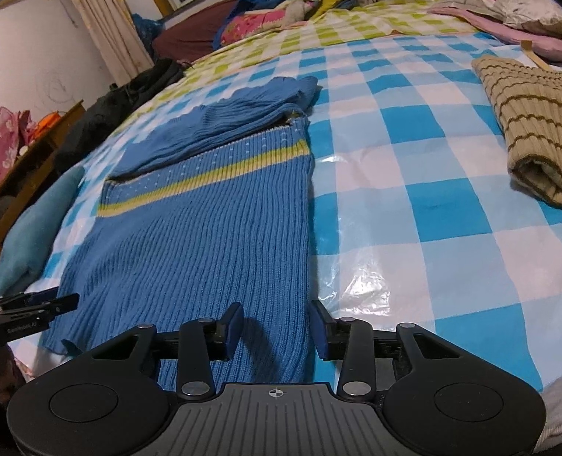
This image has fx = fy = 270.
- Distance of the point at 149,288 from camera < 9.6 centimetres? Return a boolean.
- false
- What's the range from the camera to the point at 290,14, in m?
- Roughly 1.344 metres from the viewpoint.
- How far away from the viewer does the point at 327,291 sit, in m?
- That's 0.164 metres.
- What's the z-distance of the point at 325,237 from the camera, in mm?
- The depth is 192 millimetres.
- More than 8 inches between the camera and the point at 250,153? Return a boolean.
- true
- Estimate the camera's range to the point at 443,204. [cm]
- It's about 17.3 centimetres away.
